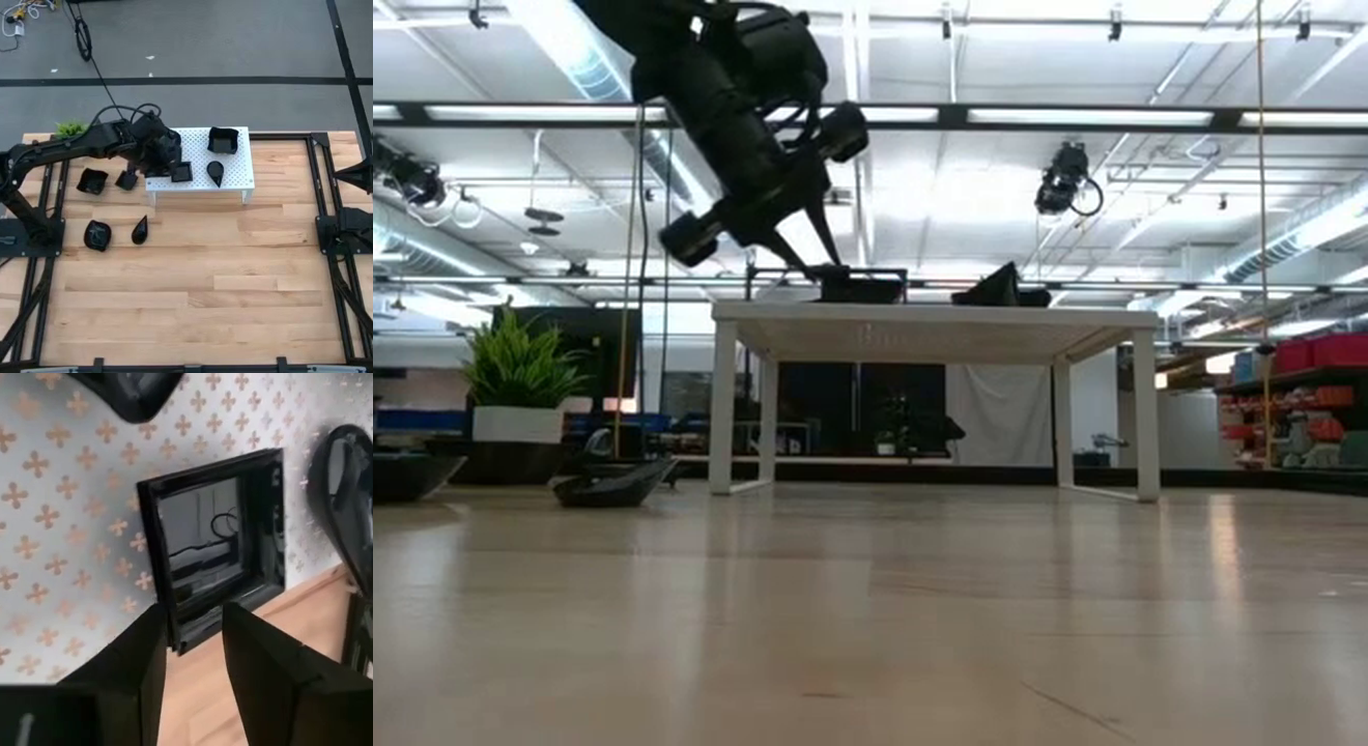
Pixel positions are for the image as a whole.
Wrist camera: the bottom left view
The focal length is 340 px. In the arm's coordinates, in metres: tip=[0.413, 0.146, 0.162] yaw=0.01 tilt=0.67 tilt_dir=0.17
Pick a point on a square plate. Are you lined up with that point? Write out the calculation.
Square plate: at (214, 546)
Spot straight below the gripper: (144, 596)
Offset right in the picture ≈ 0.030 m
Offset up in the picture ≈ 0.018 m
Picture right, in the arm's axes = (cos(yaw), sin(yaw)) = (cos(0.01), sin(0.01)) = (1.000, 0.010)
Picture up, in the arm's axes = (-sin(yaw), cos(yaw)) = (-0.010, 1.000)
Move = offset right * picture right + offset up * picture up = 0.030 * (1.000, 0.010) + 0.018 * (-0.010, 1.000) = (0.030, 0.018) m
Target = tip + move = (0.413, 0.146) + (0.030, 0.018) = (0.443, 0.164) m
Distance to move = sqrt(0.030^2 + 0.018^2) = 0.035 m
Lined up (within 0.02 m)? 0.035 >= 0.02, so no
